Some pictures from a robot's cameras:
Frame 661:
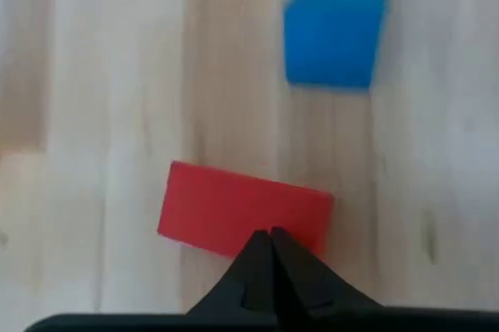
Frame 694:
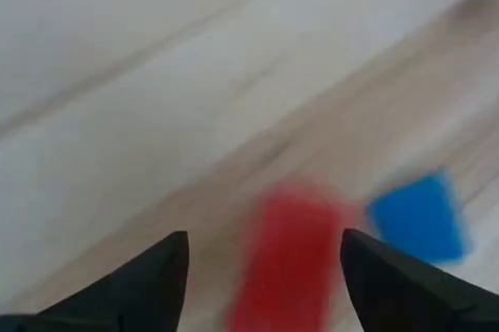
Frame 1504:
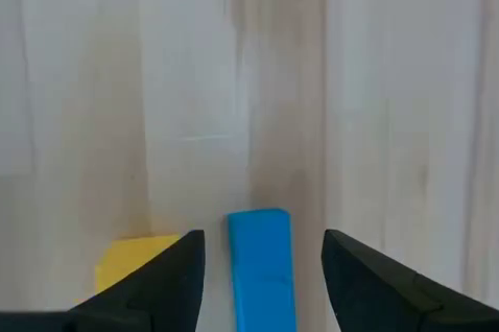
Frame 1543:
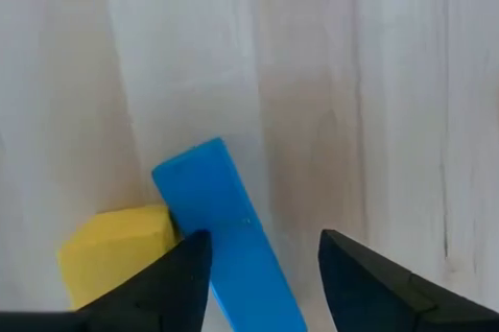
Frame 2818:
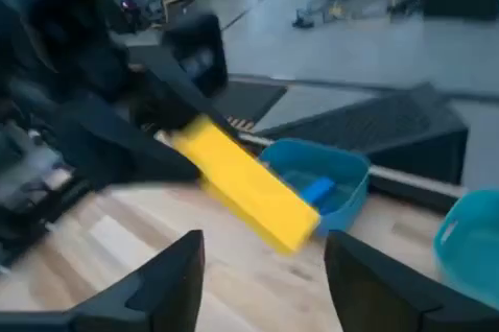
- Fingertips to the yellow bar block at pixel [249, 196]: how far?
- That's about 4.8cm.
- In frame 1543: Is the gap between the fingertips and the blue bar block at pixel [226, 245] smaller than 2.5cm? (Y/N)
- Y
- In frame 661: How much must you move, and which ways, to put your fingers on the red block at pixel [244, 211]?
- Shift 0.7cm to the left, 0.9cm up and 0.7cm forward.
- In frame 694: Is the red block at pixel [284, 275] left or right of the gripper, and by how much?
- Just about 0.8cm to the right.
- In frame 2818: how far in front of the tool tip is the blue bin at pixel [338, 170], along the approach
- Something like 34.7cm.
